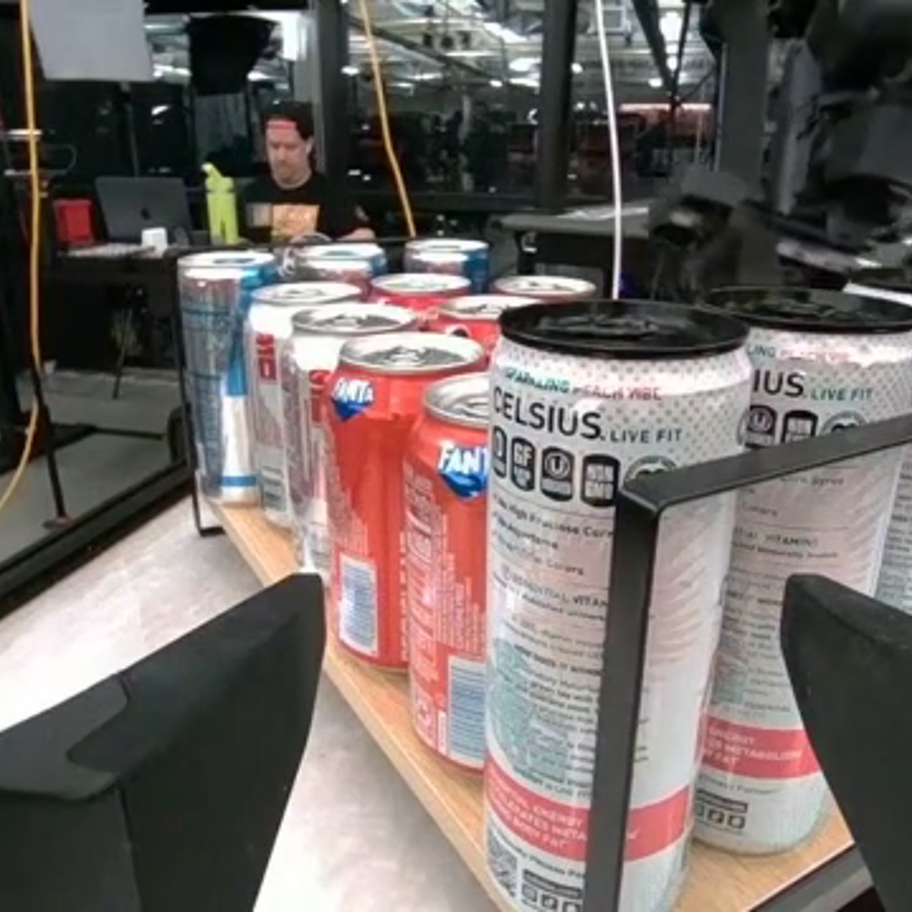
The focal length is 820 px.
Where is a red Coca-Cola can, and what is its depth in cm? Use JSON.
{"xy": [391, 366], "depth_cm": 28.1}
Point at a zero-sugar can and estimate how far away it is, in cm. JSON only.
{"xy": [447, 459], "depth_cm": 22.9}
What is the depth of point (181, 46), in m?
3.21
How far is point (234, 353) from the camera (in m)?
0.43
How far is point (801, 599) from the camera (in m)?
0.10
